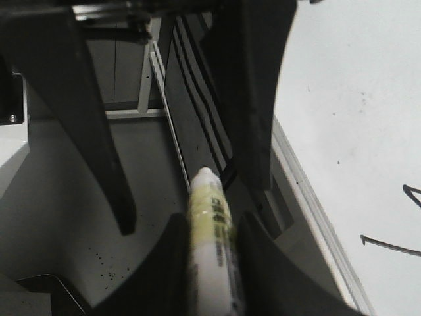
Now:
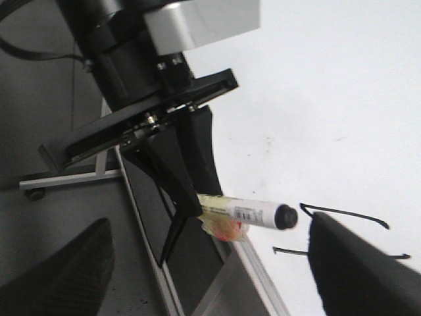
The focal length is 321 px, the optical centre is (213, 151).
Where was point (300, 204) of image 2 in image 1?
[405, 186]
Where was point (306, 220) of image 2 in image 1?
[413, 209]
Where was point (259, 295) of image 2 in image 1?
[338, 291]
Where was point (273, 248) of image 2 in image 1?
[362, 237]
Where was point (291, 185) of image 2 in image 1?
[392, 159]
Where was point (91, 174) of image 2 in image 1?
[134, 111]
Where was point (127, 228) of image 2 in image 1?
[168, 168]
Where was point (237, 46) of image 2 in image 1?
out of view
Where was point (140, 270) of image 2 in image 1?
[179, 211]
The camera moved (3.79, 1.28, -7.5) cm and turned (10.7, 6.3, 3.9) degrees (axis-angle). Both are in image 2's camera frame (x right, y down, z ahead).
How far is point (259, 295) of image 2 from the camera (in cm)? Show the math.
Same point in image 1: (338, 291)
Lens distortion: small
Without the rotation = (338, 291) rotated by (-10.7, -6.3, -3.9) degrees = (321, 353)
Shift in x = 321 − 259 = 62 px
Pixels from centre = 321 − 213 = 108 px
Depth = (focal length × move right − pixels from centre × move ahead) / shift = (321 × 3.79 − 108 × (-7.5)) / 62 = (1216.59 − (-810)) / 62 = 2026.59 / 62 = 32.7 cm
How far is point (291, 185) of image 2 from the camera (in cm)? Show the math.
Same point in image 1: (392, 159)
Lens distortion: small
Without the rotation = (392, 159) rotated by (-10.7, -6.3, -3.9) degrees = (353, 207)
Shift in x = 353 − 291 = 62 px
Pixels from centre = 353 − 213 = 140 px
Depth = (focal length × move right − pixels from centre × move ahead) / shift = (321 × 3.79 − 140 × (-7.5)) / 62 = (1216.59 − (-1050)) / 62 = 2266.59 / 62 = 36.6 cm
